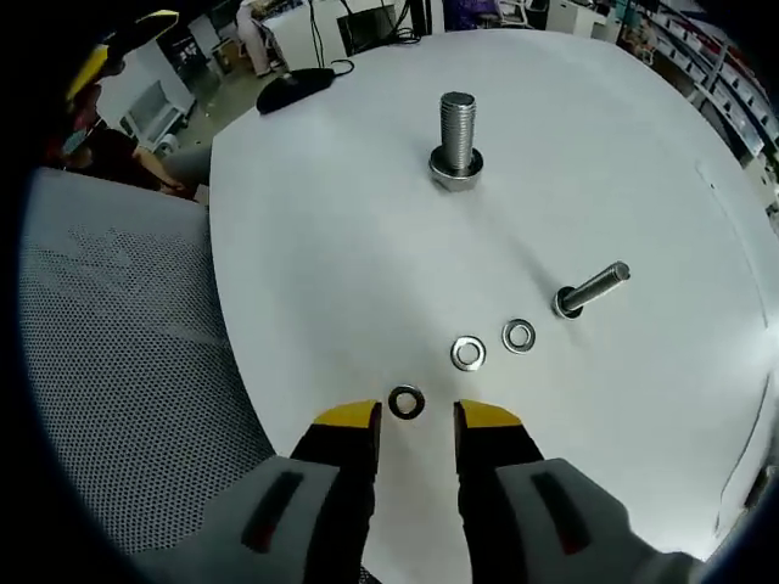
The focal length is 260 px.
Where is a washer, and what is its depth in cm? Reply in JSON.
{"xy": [466, 341], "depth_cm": 14.0}
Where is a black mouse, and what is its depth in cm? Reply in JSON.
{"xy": [298, 84], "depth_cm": 22.9}
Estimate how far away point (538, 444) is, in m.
0.116
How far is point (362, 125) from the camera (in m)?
0.208
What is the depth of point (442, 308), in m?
0.148
